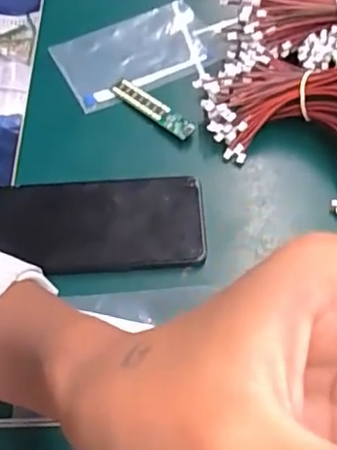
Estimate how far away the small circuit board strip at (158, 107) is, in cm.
46.3
